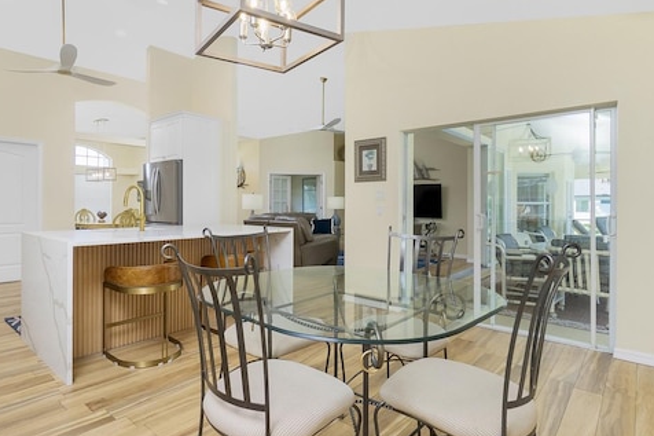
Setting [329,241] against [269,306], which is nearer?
[269,306]

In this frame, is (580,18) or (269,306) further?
(580,18)

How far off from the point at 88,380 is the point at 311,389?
1.75 meters

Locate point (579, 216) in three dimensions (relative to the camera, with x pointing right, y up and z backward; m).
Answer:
(2.03, 0.02, -3.46)

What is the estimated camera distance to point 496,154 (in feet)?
12.7

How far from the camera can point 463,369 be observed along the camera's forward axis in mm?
1696

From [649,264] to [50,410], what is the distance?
3.94 m

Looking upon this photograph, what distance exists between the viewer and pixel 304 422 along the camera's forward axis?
4.22 ft

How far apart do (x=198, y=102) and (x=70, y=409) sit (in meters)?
4.03

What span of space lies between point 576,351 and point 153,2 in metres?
4.75

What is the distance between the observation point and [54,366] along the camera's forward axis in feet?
8.01

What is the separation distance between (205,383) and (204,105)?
4353mm

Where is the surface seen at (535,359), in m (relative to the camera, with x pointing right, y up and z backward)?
(0.70, -0.48, -1.45)

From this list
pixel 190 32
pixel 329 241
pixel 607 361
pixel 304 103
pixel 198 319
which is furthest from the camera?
pixel 304 103

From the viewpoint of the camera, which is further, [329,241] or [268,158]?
[268,158]

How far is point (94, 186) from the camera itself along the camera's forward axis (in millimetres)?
9678

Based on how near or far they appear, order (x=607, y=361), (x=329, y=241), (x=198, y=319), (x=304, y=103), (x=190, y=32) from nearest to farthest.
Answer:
(x=198, y=319)
(x=607, y=361)
(x=190, y=32)
(x=329, y=241)
(x=304, y=103)

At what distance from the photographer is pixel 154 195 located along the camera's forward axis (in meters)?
4.52

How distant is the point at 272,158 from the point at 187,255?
7.37m

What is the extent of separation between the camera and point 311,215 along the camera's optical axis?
10.1 metres

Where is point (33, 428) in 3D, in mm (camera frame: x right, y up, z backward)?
(-1449, -1036, -1859)

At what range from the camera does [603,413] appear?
7.72ft

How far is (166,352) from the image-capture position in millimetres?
2774
